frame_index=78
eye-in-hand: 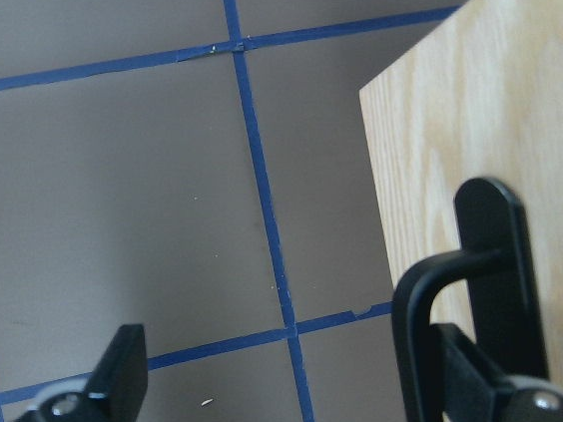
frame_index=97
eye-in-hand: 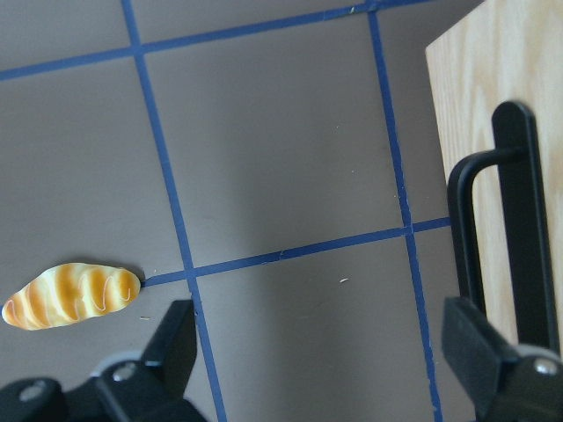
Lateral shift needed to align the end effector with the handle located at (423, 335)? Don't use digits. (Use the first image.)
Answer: right by four centimetres
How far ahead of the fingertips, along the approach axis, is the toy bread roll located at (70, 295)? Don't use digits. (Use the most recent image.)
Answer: twenty-two centimetres
